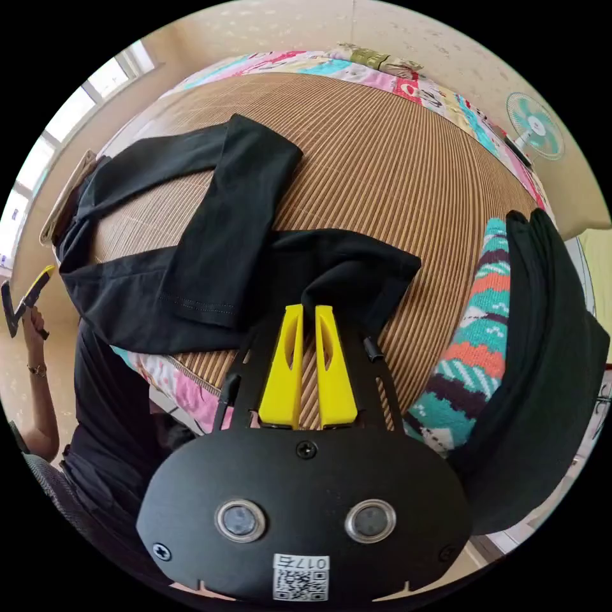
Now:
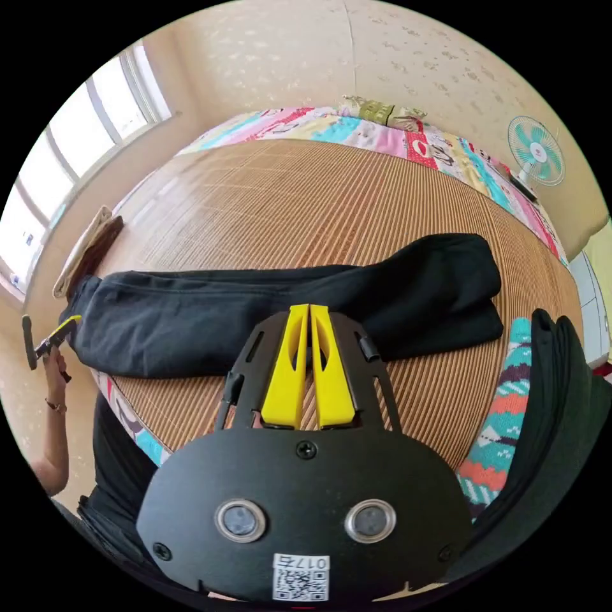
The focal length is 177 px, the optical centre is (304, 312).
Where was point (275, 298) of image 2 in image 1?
[242, 169]
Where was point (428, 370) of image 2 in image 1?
[387, 231]
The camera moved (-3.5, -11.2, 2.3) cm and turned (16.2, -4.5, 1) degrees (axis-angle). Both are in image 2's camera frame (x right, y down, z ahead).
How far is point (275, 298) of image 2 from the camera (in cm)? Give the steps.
Same point in image 1: (242, 169)
Lens distortion: too large to triangulate
Depth ≈ 21.1 cm
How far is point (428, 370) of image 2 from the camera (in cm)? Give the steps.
Same point in image 1: (387, 231)
Lens distortion: too large to triangulate
Depth ≈ 17.4 cm
